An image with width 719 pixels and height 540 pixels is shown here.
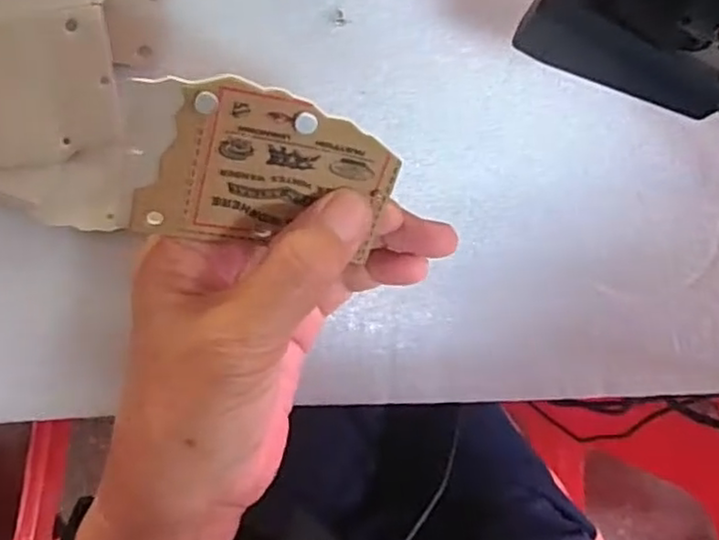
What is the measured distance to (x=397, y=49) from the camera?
0.280 meters

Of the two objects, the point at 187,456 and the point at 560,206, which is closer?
the point at 187,456

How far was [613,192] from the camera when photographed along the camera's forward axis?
0.299m

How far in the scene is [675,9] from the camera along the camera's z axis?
199mm

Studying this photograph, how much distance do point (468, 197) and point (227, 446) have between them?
0.143 m

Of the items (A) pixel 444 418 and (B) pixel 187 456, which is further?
(A) pixel 444 418

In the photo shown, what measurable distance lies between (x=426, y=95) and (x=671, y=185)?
0.112 metres

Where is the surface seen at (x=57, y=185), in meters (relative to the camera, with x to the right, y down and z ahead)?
(-0.116, -0.032, 0.241)

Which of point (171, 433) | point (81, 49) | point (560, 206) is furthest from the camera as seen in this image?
point (560, 206)

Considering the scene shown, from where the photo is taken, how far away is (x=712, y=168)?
1.010ft

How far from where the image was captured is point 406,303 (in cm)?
28.0

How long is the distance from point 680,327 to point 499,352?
0.078m

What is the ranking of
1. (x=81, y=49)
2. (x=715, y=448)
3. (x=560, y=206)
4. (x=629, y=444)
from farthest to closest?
(x=629, y=444), (x=715, y=448), (x=560, y=206), (x=81, y=49)

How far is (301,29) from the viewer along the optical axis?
270mm

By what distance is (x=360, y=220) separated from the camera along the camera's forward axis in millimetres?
214

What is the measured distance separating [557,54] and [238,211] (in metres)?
0.128

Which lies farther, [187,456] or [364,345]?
[364,345]

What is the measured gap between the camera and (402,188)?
0.277m

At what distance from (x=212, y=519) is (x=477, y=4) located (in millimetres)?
228

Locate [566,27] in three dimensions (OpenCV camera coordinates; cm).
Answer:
(7.0, -8.4, 23.5)

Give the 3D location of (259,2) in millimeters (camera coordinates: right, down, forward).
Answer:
(-42, -112, 267)

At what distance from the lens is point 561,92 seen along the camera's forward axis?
0.960 feet
